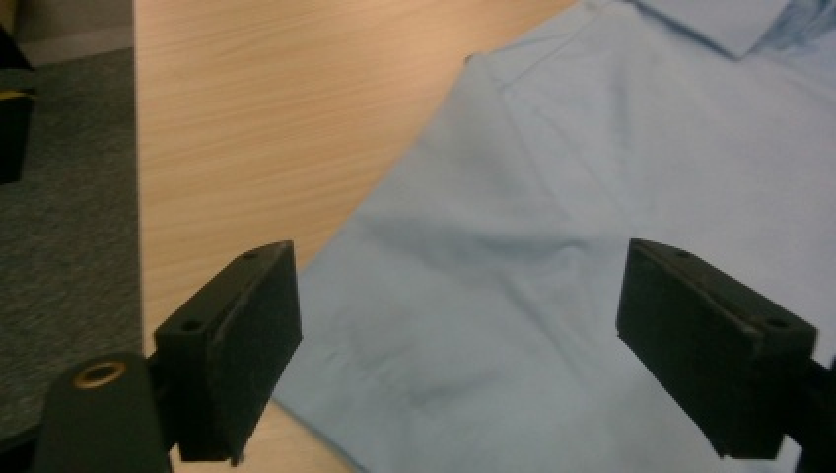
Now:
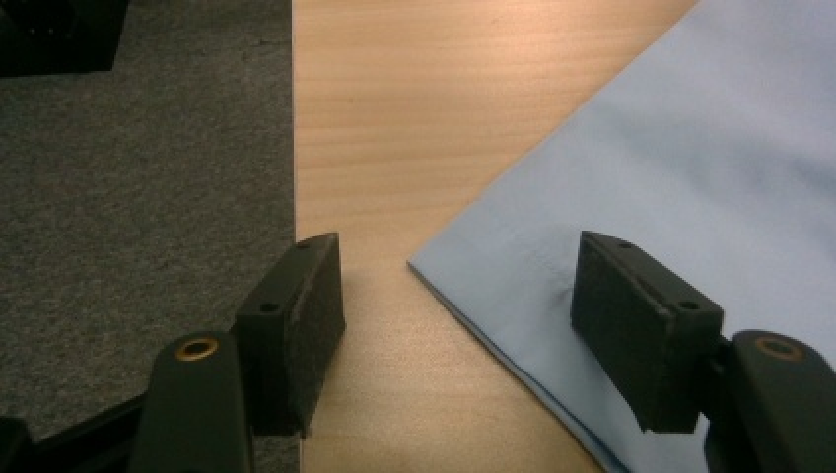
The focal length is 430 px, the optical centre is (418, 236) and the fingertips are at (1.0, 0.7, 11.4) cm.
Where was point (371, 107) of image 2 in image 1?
[199, 243]
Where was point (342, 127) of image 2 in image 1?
[177, 263]
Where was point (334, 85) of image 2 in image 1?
[171, 230]
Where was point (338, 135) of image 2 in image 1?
[174, 269]
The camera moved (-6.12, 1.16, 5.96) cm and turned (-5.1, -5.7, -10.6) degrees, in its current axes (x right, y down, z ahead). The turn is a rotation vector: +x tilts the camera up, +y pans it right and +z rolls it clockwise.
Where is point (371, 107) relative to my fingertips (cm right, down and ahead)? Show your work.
Match in image 1: (199, 243)
Lens distortion: small
With the camera's turn undone = (199, 243) rotated by (5.1, 5.7, 10.6) degrees = (255, 170)
Shift in x = 255 - 371 = -116 px
Pixels from centre = 255 - 418 = -163 px
Depth = (focal length * move right - pixels from centre * move ahead) / shift = (430 * (-6.12) - (-163) * 5.96) / (-116) = (-2631.6 - (-971.48)) / (-116) = -1660.12 / (-116) = 14.3 cm
Right of the camera = (x - centre x) * depth / focal length = (371 - 418) * 14.3 / 430 = -1.6 cm
Down from the camera = (y - centre y) * depth / focal length = (107 - 236) * 14.3 / 430 = -4.3 cm
Offset = (right, down, depth) - fingertips = (-1.6, -4.3, 14.3) - (1.0, 0.7, 11.4) = (-2.6, -5.0, 2.9) cm
Would the fingertips close on that exact spot? no
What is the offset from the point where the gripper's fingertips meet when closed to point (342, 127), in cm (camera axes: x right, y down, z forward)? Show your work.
Match in image 1: (177, 263)
Lens distortion: small
With the camera's turn undone = (177, 263) rotated by (5.1, 5.7, 10.6) degrees = (232, 186)
Shift in x = 232 - 342 = -110 px
Pixels from centre = 232 - 418 = -186 px
Depth = (focal length * move right - pixels from centre * move ahead) / shift = (430 * (-6.12) - (-186) * 5.96) / (-110) = (-2631.6 - (-1108.56)) / (-110) = -1523.04 / (-110) = 13.8 cm
Right of the camera = (x - centre x) * depth / focal length = (342 - 418) * 13.8 / 430 = -2.4 cm
Down from the camera = (y - centre y) * depth / focal length = (127 - 236) * 13.8 / 430 = -3.5 cm
Offset = (right, down, depth) - fingertips = (-2.4, -3.5, 13.8) - (1.0, 0.7, 11.4) = (-3.4, -4.2, 2.4) cm
Would the fingertips close on that exact spot? no
